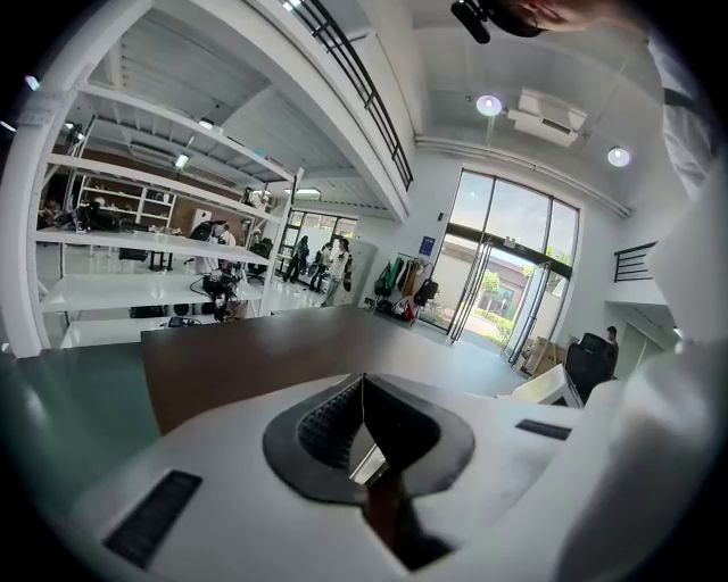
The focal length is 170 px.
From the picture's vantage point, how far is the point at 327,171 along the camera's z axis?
2.994 m

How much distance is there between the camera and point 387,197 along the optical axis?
307.3cm

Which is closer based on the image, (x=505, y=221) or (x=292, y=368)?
(x=292, y=368)

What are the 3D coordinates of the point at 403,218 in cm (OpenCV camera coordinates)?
(114.0, -176.8, 408.4)

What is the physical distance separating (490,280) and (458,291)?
0.855 m

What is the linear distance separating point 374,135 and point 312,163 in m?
1.490

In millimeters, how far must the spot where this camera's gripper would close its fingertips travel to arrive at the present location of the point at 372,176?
3047

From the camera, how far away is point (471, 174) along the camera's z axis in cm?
361.4

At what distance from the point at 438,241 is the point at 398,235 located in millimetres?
1010

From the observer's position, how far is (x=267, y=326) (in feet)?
1.351

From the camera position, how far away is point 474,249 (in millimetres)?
3762

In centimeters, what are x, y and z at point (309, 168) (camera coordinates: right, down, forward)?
(-98.8, -251.7, 312.5)

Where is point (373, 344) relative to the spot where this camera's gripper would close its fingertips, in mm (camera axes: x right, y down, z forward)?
(42, 120, 414)

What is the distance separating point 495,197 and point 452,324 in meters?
3.470

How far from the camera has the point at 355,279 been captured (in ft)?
14.260

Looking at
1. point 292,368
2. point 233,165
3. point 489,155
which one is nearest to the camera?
point 292,368

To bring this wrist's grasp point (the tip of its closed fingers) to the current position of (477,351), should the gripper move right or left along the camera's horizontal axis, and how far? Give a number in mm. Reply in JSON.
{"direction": "right", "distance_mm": 2688}

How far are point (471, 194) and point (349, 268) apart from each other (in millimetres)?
3677

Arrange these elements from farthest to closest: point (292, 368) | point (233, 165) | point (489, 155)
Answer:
1. point (489, 155)
2. point (233, 165)
3. point (292, 368)

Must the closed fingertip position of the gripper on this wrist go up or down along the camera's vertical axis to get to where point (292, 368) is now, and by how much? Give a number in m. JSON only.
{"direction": "down", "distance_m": 0.102}

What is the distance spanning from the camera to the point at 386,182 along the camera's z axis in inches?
110.32

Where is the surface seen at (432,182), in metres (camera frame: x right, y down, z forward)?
(1.956, -2.789, 3.892)

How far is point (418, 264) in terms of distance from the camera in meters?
3.829

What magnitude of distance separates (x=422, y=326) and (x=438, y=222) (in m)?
2.623

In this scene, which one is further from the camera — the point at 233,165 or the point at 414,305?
the point at 414,305

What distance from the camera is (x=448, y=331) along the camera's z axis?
159.37 inches

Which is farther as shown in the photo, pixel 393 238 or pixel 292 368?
pixel 393 238
